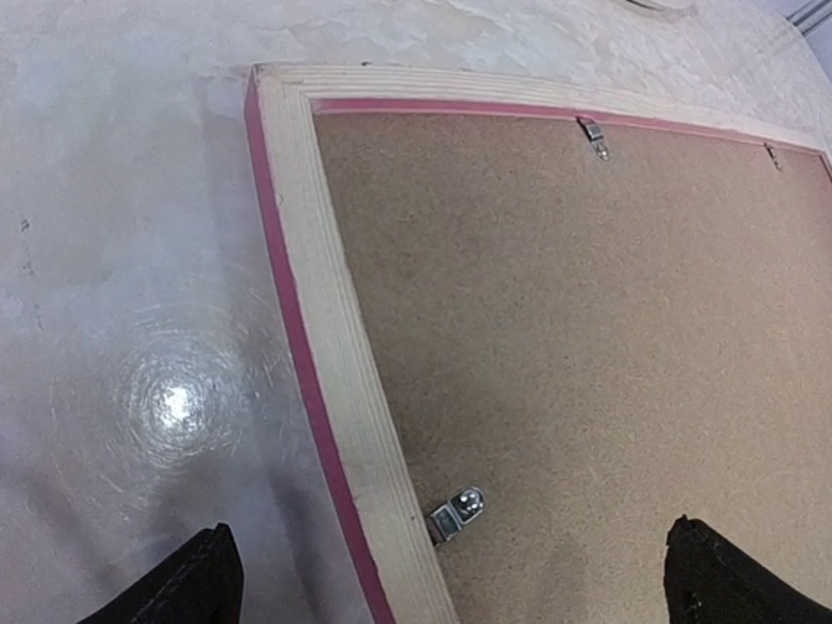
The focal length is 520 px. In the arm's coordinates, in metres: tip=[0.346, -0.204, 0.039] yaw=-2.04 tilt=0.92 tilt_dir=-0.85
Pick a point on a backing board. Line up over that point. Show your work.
Backing board: pixel (605, 331)
Going straight down, the gripper lands at: (423, 554)
Error right in the image ≈ 0.066 m
Error up in the image ≈ 0.063 m
Image right, in the arm's axes = (cos(yaw), sin(yaw)) = (cos(-2.04), sin(-2.04)) = (-0.452, -0.892)
Image up, in the arm's axes = (-sin(yaw), cos(yaw)) = (0.892, -0.452)
Move = error right × image right + error up × image up = 0.066 × (-0.452, -0.892) + 0.063 × (0.892, -0.452) = (0.026, -0.087) m
Target = tip + move = (0.346, -0.204) + (0.026, -0.087) = (0.372, -0.291) m
Length of the move = √(0.026² + (-0.087)²) = 0.091 m
Lined up to begin with (within 0.02 m)? 0.091 ≥ 0.02, so no
